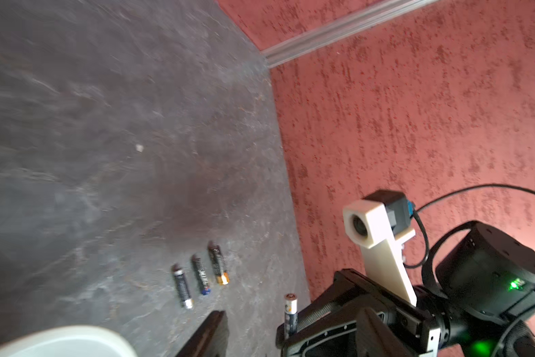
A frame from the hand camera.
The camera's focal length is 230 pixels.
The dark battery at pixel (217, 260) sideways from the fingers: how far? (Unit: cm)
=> left 9.9 cm
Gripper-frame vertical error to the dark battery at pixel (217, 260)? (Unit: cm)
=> down 13.1 cm
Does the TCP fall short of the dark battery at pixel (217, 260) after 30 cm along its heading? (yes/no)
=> no
